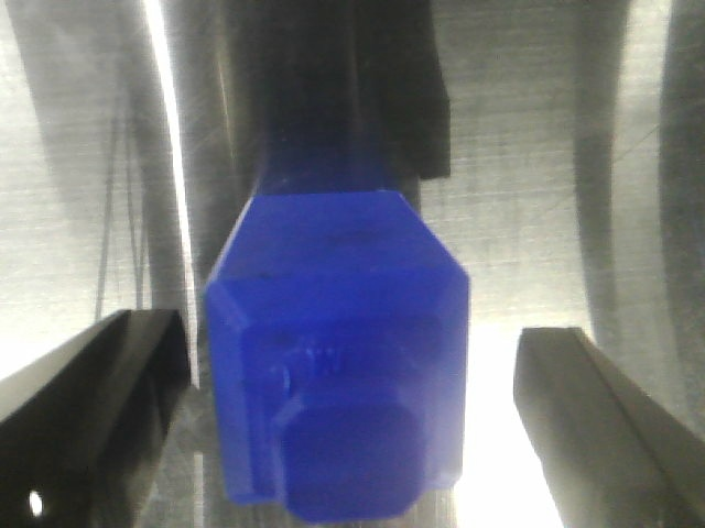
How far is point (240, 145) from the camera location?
143 millimetres

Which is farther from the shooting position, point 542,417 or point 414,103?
point 414,103

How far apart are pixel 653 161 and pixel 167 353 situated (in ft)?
0.45

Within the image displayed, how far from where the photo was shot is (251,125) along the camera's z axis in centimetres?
14.2

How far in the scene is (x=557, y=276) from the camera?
158 mm

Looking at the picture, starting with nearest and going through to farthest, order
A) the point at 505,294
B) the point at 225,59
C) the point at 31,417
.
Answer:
the point at 31,417 → the point at 225,59 → the point at 505,294

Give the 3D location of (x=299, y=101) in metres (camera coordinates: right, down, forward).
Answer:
(-0.011, -0.036, 0.141)

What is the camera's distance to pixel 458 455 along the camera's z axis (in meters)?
0.10

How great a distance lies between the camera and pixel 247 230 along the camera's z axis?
11.6 cm

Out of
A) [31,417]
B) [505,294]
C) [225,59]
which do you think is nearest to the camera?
[31,417]

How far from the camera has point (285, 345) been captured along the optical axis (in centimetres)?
8.5

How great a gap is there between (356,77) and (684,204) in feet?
0.33

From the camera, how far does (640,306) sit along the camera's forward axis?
163mm

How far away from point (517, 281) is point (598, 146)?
0.04 meters

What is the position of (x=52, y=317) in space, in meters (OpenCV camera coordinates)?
(-0.079, 0.021, 0.150)

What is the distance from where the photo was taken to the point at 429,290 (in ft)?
0.29

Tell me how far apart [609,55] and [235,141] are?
101 millimetres

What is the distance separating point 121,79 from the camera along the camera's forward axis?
0.14 meters

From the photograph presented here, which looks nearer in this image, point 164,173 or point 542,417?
point 542,417

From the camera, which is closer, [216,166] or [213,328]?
[213,328]

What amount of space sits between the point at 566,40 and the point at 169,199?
0.367 feet

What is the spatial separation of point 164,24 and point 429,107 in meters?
0.07

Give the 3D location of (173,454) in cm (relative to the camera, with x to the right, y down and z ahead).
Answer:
(-5.1, 6.6, 16.9)
